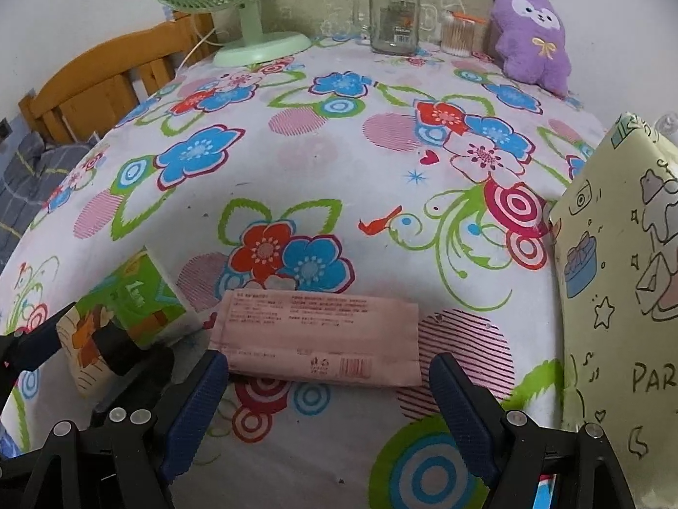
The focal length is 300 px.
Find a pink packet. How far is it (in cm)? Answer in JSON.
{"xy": [318, 337], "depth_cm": 12.4}
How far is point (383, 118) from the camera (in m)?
0.24
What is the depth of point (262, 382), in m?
0.12
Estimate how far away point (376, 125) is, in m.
0.23
